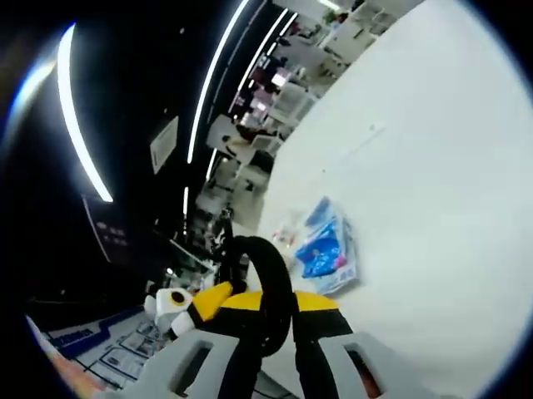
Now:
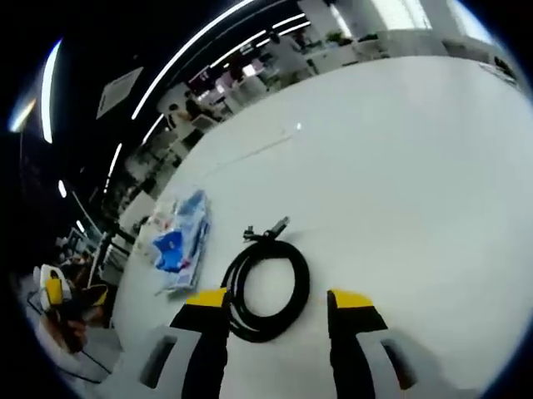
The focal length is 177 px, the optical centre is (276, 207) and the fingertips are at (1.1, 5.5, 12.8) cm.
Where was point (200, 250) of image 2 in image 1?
[353, 246]
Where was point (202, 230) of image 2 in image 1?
[347, 229]
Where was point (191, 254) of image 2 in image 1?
[345, 252]
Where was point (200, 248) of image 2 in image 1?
[352, 245]
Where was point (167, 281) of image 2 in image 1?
[322, 284]
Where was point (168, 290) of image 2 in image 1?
[331, 290]
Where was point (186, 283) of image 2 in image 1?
[351, 276]
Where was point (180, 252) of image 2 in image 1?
[331, 254]
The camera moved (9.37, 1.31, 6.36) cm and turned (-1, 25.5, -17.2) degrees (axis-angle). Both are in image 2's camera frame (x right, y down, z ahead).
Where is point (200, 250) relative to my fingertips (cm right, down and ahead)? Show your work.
Same point in image 1: (353, 246)
Lens distortion: too large to triangulate
Depth by eye ≈ 25.6 cm
Right of the camera ≈ -12.0 cm
Down from the camera ≈ 6.8 cm
Offset = (right, down, depth) - fingertips = (-12.0, 6.8, 25.6) - (1.1, 5.5, 12.8) = (-13.1, 1.3, 12.8) cm
If I closed now, would that point be between the fingertips? no
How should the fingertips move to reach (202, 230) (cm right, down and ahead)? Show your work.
Same point in image 1: (347, 229)
Lens distortion: too large to triangulate
Depth by eye ≈ 27.6 cm
Right of the camera ≈ -12.3 cm
Down from the camera ≈ 3.9 cm
Offset = (right, down, depth) - fingertips = (-12.3, 3.9, 27.6) - (1.1, 5.5, 12.8) = (-13.4, -1.6, 14.8) cm
If I closed now, would that point be between the fingertips? no
